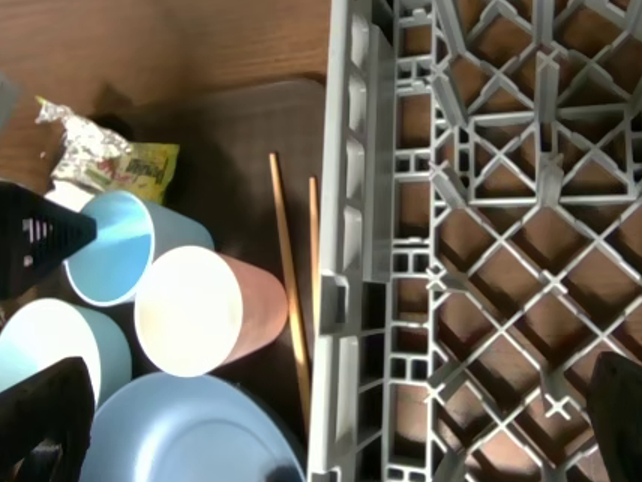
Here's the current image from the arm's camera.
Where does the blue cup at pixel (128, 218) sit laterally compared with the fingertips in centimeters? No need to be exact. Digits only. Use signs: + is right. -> -16
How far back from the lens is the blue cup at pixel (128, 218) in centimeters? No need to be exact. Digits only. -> 35
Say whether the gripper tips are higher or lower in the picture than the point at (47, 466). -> higher
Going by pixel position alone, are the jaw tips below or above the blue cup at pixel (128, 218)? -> below
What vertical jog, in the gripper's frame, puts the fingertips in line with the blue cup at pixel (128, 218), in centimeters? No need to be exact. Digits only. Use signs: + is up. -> -7
